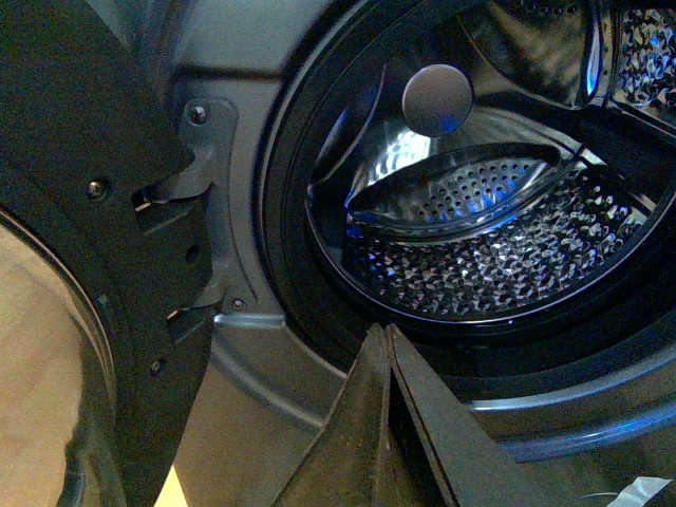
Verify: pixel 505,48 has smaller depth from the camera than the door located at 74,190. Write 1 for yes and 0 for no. 0
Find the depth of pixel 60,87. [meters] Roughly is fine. roughly 0.16 m
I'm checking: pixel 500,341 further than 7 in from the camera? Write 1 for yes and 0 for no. 1
